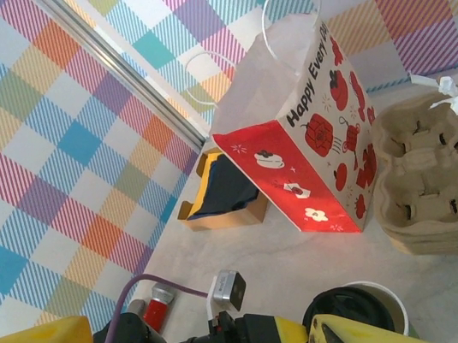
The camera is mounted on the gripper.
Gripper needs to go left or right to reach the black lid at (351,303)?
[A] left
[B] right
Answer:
B
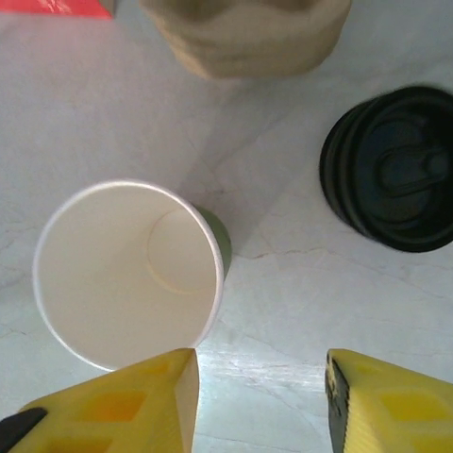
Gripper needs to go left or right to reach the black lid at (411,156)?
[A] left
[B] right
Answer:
B
